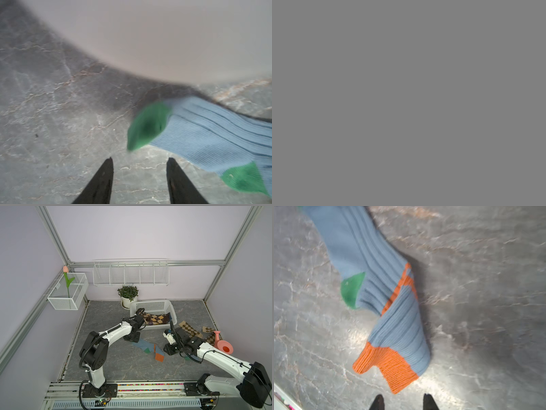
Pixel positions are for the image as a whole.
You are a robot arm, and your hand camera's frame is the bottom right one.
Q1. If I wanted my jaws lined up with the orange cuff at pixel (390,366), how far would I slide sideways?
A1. Left by 0.5 inches

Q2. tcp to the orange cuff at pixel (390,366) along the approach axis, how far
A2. About 2.8 inches

